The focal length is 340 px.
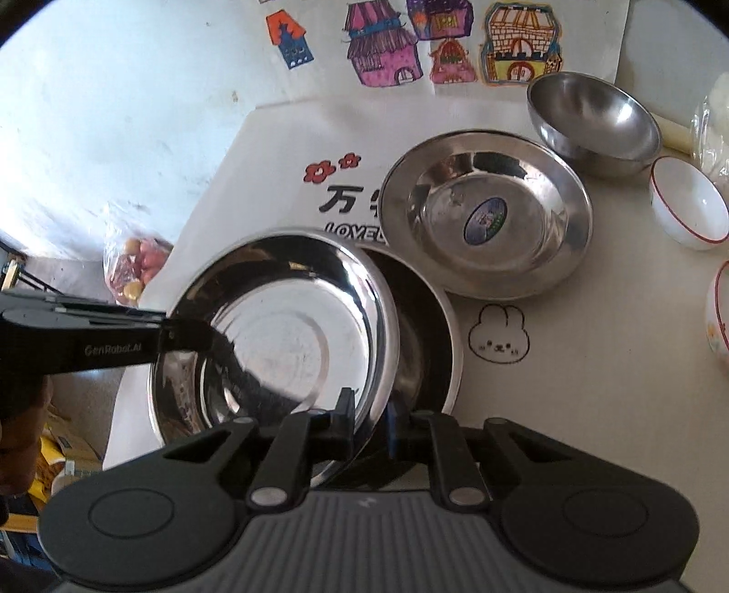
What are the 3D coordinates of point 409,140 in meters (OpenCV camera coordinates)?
(0.039, -0.166, 0.289)

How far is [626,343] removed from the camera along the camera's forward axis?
180 mm

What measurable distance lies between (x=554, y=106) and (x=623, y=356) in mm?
215

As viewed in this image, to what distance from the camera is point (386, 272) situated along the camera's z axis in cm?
18.9

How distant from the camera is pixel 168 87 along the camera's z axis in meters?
0.349

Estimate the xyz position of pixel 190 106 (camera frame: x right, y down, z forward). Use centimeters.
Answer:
(-27.1, -31.8, 38.7)

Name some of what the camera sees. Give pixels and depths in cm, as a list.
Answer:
- held plate (282,328): 18.2 cm
- tablecloth (570,410): 17.8 cm

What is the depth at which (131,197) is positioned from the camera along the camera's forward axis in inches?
27.37

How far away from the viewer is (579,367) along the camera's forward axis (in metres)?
0.186

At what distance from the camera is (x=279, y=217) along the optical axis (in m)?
0.292

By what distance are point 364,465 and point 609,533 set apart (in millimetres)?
123

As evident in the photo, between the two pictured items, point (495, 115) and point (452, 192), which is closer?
point (452, 192)

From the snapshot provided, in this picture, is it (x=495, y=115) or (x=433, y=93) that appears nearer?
(x=495, y=115)

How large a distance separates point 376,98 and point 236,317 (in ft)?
0.964

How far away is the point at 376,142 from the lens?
297 mm

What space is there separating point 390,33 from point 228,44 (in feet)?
0.645

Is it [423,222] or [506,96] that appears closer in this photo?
[423,222]

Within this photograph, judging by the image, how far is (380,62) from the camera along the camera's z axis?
288mm
